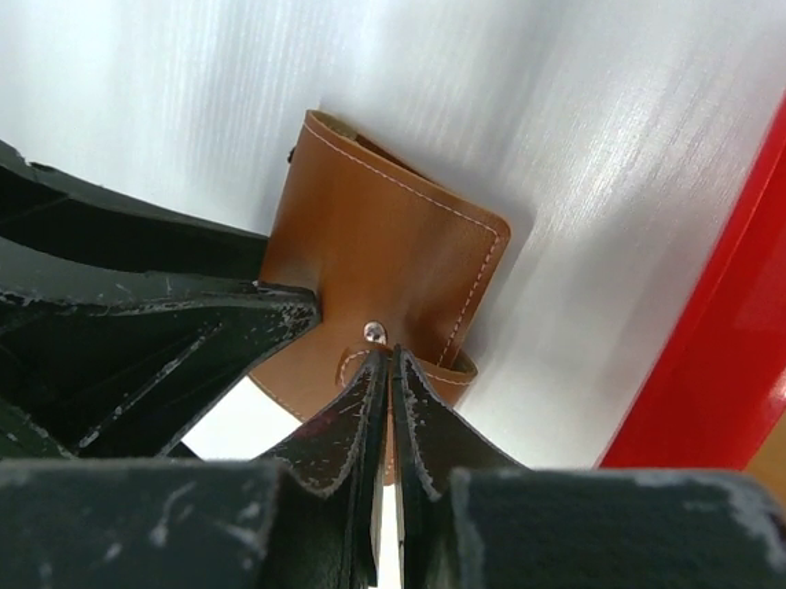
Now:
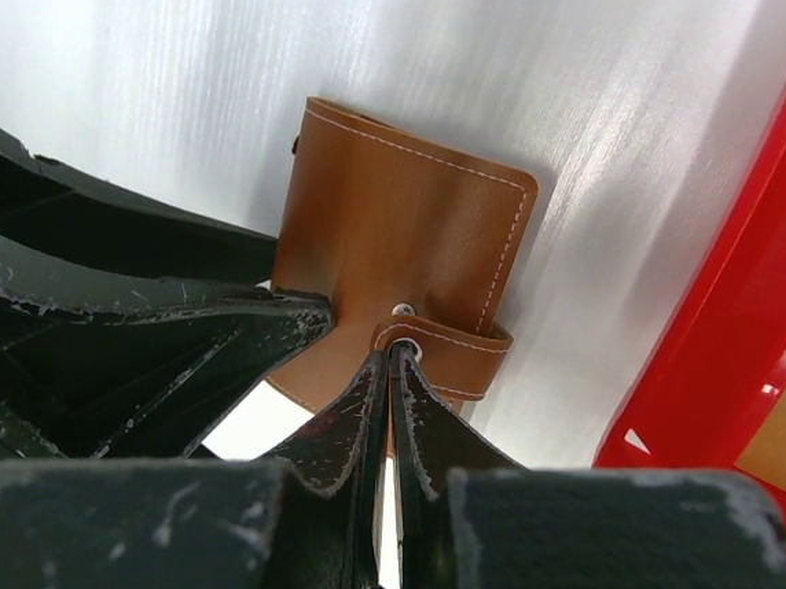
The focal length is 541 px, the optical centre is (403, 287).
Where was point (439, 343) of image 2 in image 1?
hidden
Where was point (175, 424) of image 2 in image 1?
moved
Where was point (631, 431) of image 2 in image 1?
hidden
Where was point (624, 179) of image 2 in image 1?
[612, 220]
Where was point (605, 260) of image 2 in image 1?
[589, 299]
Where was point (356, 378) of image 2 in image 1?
on the gripper
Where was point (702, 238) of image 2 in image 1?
[686, 286]
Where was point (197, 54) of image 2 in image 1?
[210, 62]
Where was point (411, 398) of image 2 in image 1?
on the gripper
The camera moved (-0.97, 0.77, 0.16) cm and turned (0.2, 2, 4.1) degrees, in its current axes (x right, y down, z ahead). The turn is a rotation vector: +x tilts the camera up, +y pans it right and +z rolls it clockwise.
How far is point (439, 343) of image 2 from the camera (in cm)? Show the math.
Same point in image 1: hidden, so can't triangulate
Estimated depth ≈ 15.4 cm
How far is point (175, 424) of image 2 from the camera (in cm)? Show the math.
Same point in image 1: it moved, so can't triangulate
Estimated depth ≈ 15.2 cm
